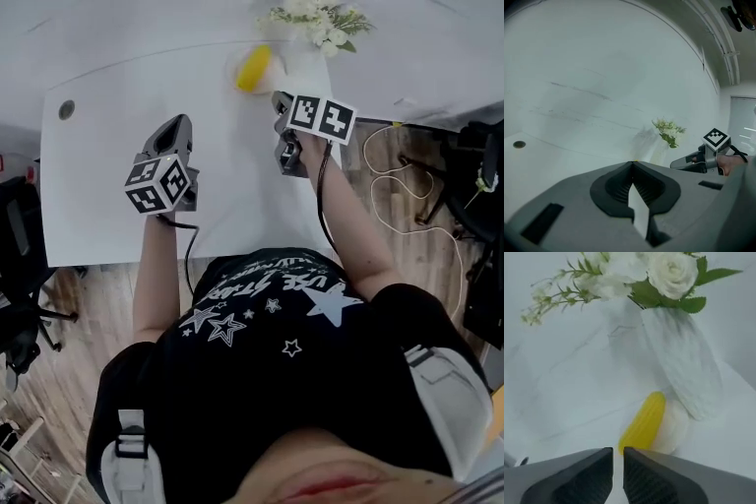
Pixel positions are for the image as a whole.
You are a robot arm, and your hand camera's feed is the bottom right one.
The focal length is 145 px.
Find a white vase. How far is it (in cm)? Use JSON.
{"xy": [684, 362], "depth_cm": 17.1}
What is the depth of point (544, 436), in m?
0.566
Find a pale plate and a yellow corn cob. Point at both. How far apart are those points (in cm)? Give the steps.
Pale plate: pixel (682, 431), depth ≈ 24.7 cm
Yellow corn cob: pixel (643, 421), depth ≈ 27.3 cm
Gap in the image plane ≈ 7.1 cm
Depth gap = 27.3 - 24.7 = 2.6 cm
Distance = √(gap in the image plane² + depth gap²) = √(7.1² + 2.6²) = 7.6 cm
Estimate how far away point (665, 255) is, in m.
0.089
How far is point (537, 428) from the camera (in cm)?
54.7
